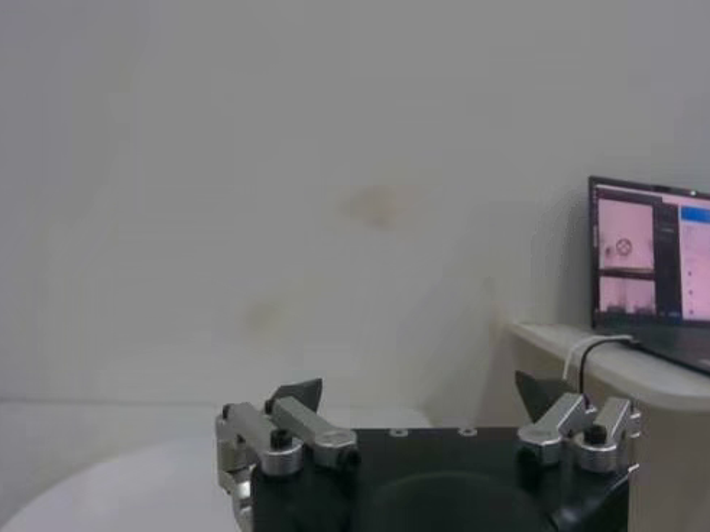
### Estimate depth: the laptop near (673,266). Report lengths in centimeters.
Roughly 76.8cm.

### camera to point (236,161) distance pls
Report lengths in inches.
I'd say 29.1in.

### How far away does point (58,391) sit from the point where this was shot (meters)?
Its depth is about 0.718m.

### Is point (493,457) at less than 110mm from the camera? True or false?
false

